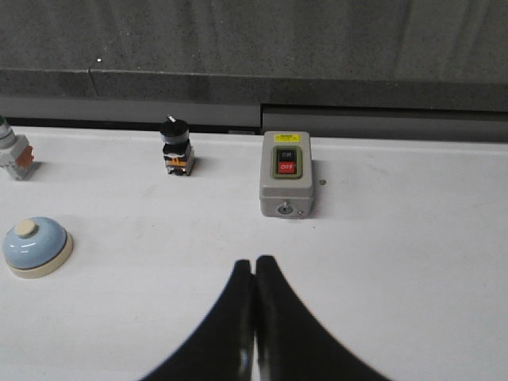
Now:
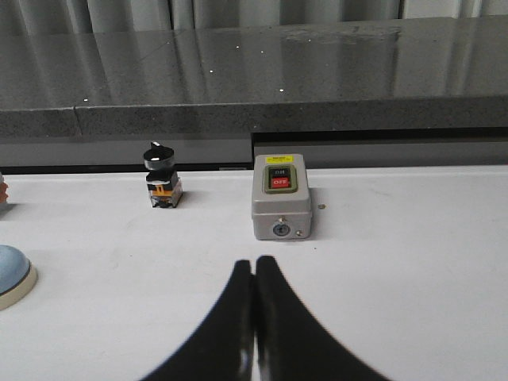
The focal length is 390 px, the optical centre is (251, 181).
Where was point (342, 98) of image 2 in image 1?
[352, 76]
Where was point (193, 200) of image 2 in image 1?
[205, 167]
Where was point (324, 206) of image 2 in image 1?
[324, 182]
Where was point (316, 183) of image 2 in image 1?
[319, 155]
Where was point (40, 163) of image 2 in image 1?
[58, 117]
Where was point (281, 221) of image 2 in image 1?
[285, 204]
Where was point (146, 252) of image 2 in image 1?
[165, 222]
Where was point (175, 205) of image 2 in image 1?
[188, 173]
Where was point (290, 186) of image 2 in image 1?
[295, 172]
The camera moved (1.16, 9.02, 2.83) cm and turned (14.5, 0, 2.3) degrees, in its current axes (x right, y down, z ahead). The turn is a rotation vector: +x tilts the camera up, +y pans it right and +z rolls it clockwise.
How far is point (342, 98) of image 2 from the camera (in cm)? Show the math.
Match in image 1: (352, 76)
Lens distortion: small
With the camera's turn undone = (352, 76) rotated by (-14.5, 0, -2.3) degrees = (346, 173)
Shift in y = 173 - 98 = 75 px
Pixels from centre = 173 - 181 = -8 px
Depth = (focal length × move down - pixels from centre × move ahead) / shift = (390 × 9.02 - (-8) × 2.83) / 75 = (3517.8 - (-22.64)) / 75 = 3540.44 / 75 = 47.2 cm
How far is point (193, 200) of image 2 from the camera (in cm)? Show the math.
Match in image 1: (205, 167)
Lens distortion: small
With the camera's turn undone = (205, 167) rotated by (-14.5, 0, -2.3) degrees = (205, 269)
Shift in y = 269 - 200 = 69 px
Pixels from centre = 269 - 181 = 88 px
Depth = (focal length × move down - pixels from centre × move ahead) / shift = (390 × 9.02 - 88 × 2.83) / 69 = (3517.8 - 249.04) / 69 = 3268.76 / 69 = 47.4 cm
